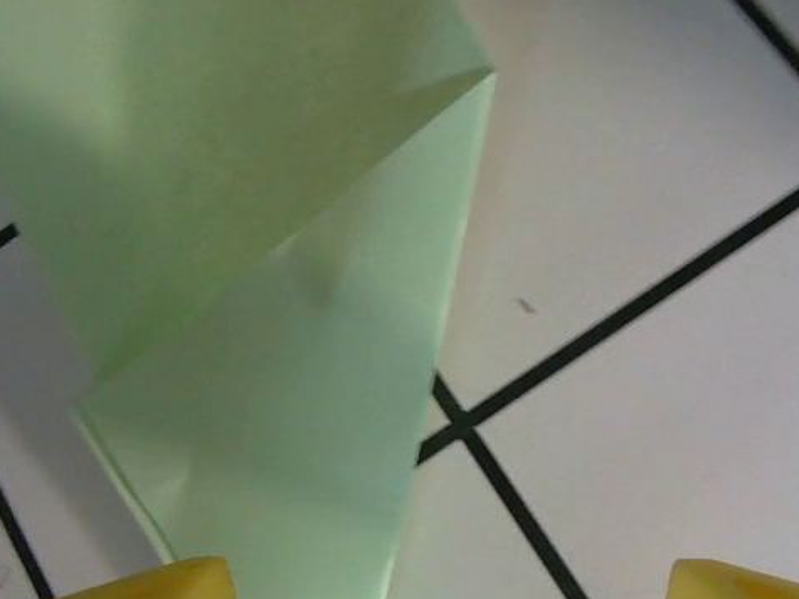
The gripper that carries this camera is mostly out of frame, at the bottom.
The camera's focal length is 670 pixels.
In the wrist view, the vertical jog that puts the tool tip in line with the green paper sheet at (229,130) is 49 millimeters up.
The image puts the green paper sheet at a depth of 154 millimeters.
